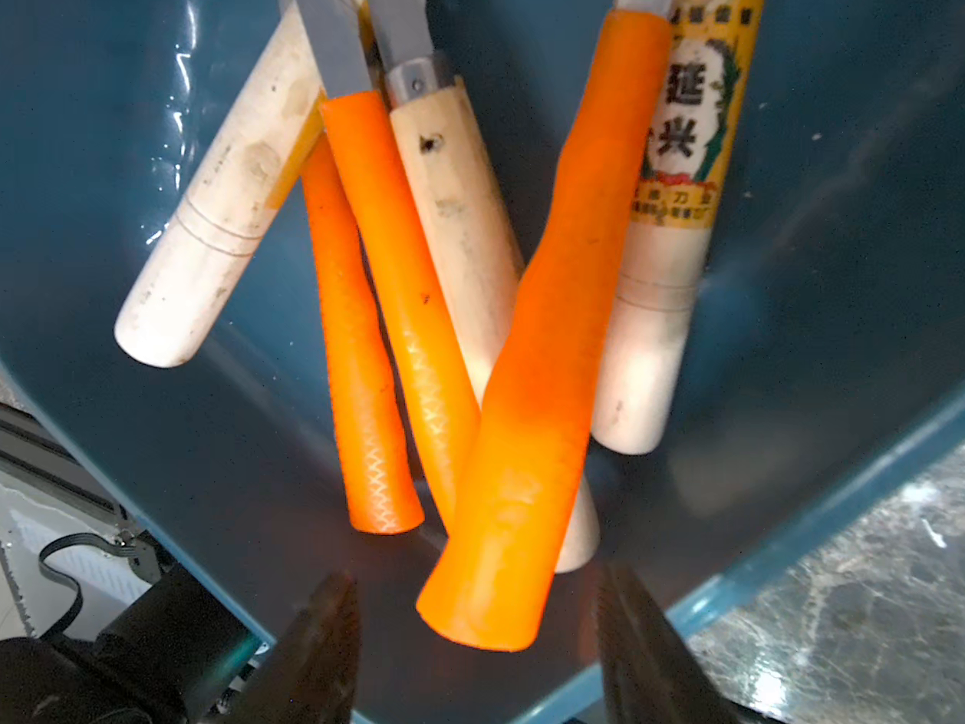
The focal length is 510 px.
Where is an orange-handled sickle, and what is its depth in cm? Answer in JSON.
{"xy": [482, 597], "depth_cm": 12.6}
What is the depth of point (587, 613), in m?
0.14
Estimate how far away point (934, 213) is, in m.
0.10
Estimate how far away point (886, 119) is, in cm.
12.3
